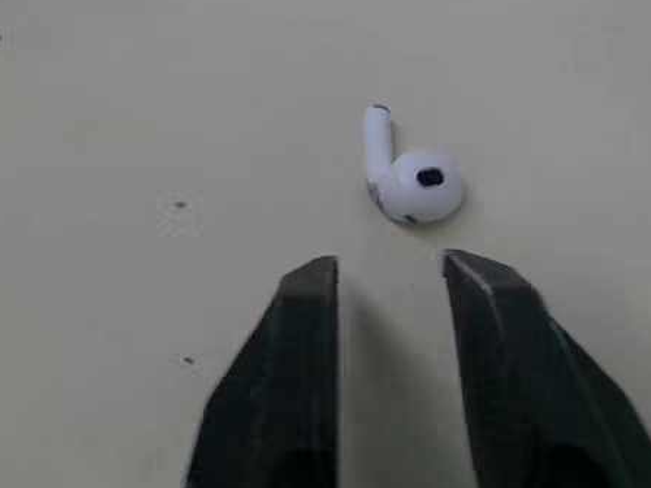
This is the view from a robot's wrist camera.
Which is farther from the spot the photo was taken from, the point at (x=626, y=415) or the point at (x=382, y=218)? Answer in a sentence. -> Between the point at (x=626, y=415) and the point at (x=382, y=218), the one lying at greater depth is the point at (x=382, y=218).
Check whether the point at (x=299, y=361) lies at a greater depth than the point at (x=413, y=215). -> No
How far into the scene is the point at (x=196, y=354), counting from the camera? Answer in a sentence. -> The point at (x=196, y=354) is at a depth of 0.108 m.
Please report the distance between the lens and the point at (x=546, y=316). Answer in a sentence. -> The camera sees the point at (x=546, y=316) at a depth of 0.072 m.
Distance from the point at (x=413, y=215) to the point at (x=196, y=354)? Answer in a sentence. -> In the real scene, the point at (x=196, y=354) and the point at (x=413, y=215) are separated by 0.051 m, point to point.
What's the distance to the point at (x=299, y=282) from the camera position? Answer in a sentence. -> The point at (x=299, y=282) has a depth from the camera of 0.082 m.
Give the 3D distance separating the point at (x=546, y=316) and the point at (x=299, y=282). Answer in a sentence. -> The direct distance between the point at (x=546, y=316) and the point at (x=299, y=282) works out to 0.034 m.
